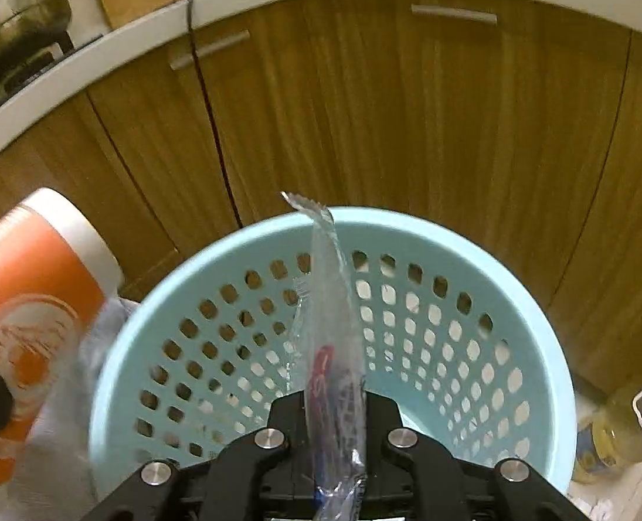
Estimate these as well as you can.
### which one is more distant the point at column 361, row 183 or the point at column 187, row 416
Between the point at column 187, row 416 and the point at column 361, row 183, the one that lies farther from the camera is the point at column 361, row 183.

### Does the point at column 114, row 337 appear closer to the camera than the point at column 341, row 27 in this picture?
Yes.

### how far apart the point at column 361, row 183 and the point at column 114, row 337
The distance separating the point at column 361, row 183 and the point at column 114, row 337 is roughly 734 millimeters.

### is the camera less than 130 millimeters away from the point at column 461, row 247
No.

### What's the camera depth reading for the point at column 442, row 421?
The estimated depth of the point at column 442, row 421 from the camera is 314 millimeters.

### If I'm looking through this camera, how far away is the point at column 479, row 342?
The picture puts the point at column 479, row 342 at a depth of 214 millimeters.

